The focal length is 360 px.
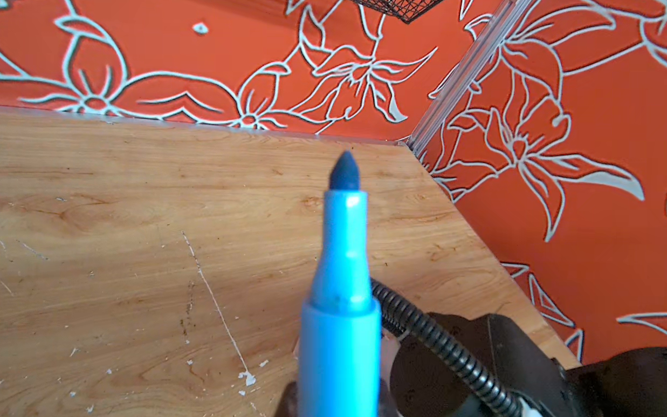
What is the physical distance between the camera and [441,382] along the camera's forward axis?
0.595 ft

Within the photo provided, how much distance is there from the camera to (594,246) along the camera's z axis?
0.666 meters

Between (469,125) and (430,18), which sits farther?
(469,125)

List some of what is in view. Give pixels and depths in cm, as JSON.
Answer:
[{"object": "blue pen", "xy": [339, 330], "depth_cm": 6.2}]

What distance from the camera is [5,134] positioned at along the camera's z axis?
40.1cm

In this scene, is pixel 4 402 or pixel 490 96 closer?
pixel 4 402

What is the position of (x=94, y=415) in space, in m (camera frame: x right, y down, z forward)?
(-0.185, 0.149, 0.283)

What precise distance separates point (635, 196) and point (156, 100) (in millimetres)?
787

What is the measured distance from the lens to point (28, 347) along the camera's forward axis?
290 mm

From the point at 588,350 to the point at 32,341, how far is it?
2.708ft

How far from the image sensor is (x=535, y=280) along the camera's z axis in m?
0.747

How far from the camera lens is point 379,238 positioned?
0.596m

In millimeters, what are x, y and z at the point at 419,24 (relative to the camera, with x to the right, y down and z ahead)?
(162, -325, 671)

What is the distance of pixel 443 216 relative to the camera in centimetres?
73.8

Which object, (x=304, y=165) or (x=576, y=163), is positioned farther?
(x=576, y=163)

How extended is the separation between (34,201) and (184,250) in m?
0.154

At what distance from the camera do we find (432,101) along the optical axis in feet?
2.825

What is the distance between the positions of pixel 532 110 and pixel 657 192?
243 millimetres
